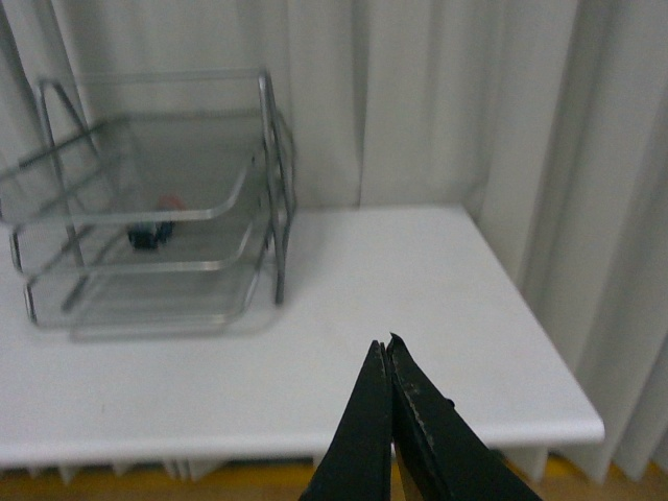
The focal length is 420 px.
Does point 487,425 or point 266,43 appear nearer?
point 487,425

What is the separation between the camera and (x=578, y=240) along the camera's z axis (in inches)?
28.47

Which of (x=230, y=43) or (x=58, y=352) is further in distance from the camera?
(x=230, y=43)

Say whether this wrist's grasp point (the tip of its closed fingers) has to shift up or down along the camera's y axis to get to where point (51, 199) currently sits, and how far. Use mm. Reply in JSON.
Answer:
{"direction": "up", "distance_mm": 91}

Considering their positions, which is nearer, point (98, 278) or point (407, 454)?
point (407, 454)

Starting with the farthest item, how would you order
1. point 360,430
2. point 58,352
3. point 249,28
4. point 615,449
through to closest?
point 615,449 → point 249,28 → point 58,352 → point 360,430

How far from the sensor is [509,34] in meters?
0.585

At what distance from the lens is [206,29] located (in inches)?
22.27

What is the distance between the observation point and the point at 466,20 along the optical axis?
58.1cm

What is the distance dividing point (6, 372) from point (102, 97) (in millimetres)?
396

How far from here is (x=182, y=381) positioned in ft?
1.416

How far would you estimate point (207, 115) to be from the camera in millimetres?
624

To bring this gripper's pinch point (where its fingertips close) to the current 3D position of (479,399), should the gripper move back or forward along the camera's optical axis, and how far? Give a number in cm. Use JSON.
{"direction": "forward", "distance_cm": 30.5}

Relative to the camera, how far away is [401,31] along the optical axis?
1.924 feet

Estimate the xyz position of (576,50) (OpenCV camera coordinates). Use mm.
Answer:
(346, -293, 587)

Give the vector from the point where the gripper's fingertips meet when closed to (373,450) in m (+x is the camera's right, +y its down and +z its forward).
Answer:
(-0.002, 0.008, -0.035)

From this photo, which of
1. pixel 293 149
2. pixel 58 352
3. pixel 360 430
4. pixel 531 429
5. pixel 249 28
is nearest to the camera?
pixel 360 430

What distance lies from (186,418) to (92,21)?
0.536m

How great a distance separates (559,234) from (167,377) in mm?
684

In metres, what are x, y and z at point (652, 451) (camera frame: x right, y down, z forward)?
(0.706, 0.434, 0.914)

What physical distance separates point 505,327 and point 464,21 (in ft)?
1.397

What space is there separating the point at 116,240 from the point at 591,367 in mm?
950

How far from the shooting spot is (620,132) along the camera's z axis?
0.620m

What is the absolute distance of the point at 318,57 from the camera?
603 millimetres

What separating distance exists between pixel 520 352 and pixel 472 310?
0.262 ft

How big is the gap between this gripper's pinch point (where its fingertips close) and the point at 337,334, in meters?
0.393

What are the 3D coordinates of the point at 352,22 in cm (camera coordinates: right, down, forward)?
(2.5, -32.9, 58.3)
